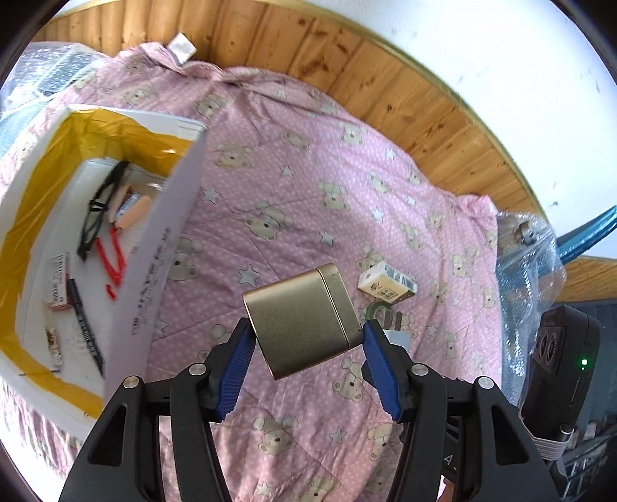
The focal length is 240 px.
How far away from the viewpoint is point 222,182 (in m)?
0.312

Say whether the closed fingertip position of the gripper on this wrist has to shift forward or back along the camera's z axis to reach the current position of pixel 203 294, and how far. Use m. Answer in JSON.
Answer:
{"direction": "forward", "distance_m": 0.126}

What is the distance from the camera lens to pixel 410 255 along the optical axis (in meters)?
0.414

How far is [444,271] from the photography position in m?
0.442

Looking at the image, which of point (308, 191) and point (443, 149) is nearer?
point (308, 191)

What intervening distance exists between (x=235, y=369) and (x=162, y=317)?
8.01 inches

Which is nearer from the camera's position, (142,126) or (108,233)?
(142,126)

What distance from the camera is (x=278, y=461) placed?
21.3cm

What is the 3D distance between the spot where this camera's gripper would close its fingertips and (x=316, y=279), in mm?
29

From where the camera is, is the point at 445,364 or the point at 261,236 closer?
the point at 261,236

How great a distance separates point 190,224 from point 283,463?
1.079 feet

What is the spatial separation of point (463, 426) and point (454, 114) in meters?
0.523

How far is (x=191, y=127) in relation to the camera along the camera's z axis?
19.2 centimetres

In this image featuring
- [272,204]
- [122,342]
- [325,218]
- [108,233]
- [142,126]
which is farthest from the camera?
[325,218]

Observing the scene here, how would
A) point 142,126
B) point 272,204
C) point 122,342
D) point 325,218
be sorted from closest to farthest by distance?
1. point 122,342
2. point 142,126
3. point 272,204
4. point 325,218

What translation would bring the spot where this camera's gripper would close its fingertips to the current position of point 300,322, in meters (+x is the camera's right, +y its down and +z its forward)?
(-0.004, -0.006, -0.020)

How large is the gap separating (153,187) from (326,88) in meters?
0.367

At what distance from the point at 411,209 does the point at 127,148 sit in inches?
20.05

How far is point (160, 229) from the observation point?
0.572 ft

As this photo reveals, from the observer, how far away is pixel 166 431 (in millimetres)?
181

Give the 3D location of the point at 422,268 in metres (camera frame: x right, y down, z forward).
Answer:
(0.218, 0.014, 0.417)

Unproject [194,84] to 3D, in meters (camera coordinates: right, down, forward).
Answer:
(-0.228, -0.355, 0.335)

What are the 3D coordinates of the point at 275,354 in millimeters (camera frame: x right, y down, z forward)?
(-16, 45, 107)

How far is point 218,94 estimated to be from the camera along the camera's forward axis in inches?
13.29

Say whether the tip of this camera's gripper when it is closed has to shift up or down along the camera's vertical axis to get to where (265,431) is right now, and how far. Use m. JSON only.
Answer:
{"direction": "down", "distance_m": 0.169}

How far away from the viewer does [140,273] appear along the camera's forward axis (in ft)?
0.498

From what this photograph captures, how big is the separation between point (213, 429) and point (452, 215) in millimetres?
655
